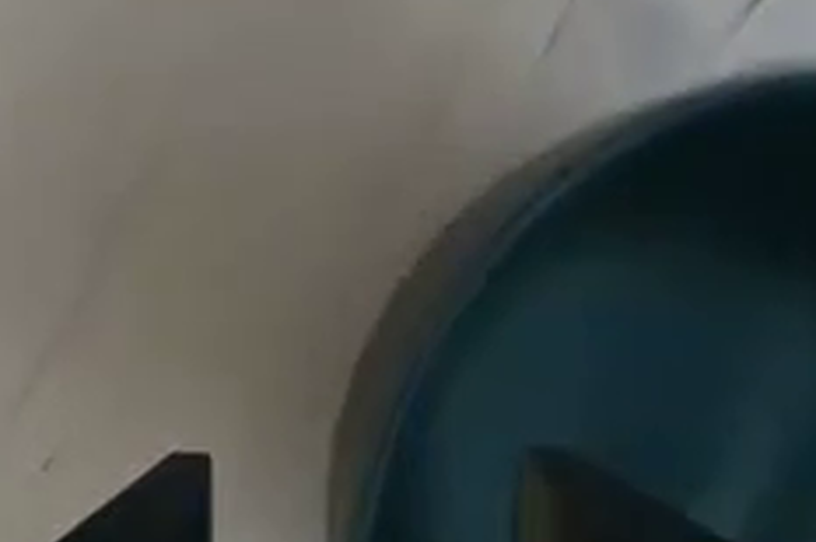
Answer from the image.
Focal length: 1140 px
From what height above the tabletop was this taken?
21.7 centimeters

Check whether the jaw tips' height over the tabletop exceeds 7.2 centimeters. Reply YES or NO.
YES

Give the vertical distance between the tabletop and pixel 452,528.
1.8 centimeters

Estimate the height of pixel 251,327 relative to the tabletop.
0.0 centimeters

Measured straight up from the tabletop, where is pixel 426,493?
1.9 centimeters

